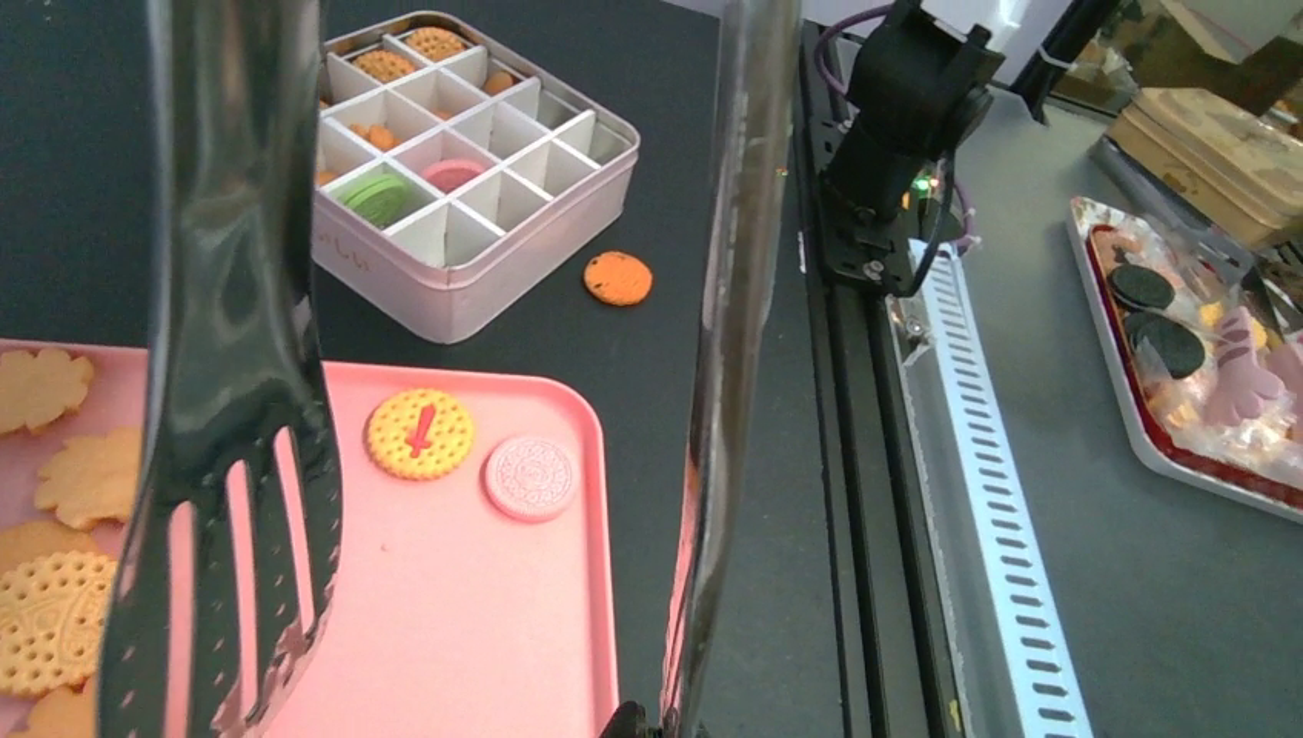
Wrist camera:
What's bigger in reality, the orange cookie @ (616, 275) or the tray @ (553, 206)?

The tray.

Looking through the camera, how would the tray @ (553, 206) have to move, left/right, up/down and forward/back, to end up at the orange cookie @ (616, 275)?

Right by 3.1 cm / down by 3.1 cm / forward by 5.0 cm.

